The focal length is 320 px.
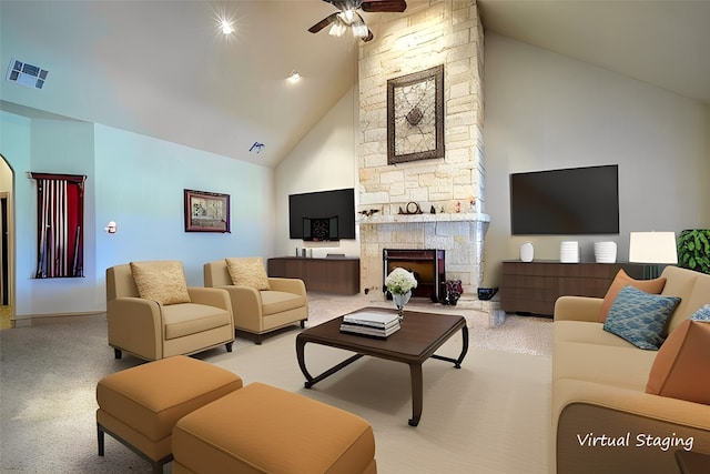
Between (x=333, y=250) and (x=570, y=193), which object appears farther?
(x=333, y=250)

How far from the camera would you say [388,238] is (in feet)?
16.9

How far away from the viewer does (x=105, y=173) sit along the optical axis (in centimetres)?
471

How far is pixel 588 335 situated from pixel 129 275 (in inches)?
150

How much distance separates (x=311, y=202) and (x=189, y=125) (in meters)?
2.55

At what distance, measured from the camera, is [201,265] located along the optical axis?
593 centimetres

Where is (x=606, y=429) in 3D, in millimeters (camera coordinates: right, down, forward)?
(822, 628, 1062)

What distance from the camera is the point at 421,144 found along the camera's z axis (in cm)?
488

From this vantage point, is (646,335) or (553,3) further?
(553,3)

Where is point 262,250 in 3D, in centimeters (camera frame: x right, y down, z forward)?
(-202, 29, 709)

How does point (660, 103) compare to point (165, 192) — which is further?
point (165, 192)

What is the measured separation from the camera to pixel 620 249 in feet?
13.8

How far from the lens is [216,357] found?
9.90ft

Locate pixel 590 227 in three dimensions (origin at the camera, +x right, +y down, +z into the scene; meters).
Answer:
(3.16, -0.13, 4.35)

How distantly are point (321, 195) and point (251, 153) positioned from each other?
166 cm

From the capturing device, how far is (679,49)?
3283 mm

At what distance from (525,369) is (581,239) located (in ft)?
8.63

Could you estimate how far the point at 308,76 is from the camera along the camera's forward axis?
5.65m

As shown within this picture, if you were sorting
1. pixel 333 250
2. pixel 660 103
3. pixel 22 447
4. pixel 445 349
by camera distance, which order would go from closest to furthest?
pixel 22 447
pixel 445 349
pixel 660 103
pixel 333 250

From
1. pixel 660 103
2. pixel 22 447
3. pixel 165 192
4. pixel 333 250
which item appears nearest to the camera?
pixel 22 447

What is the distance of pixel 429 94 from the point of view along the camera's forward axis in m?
4.79

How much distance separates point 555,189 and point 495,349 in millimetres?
2655

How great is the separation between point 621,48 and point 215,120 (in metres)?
5.73
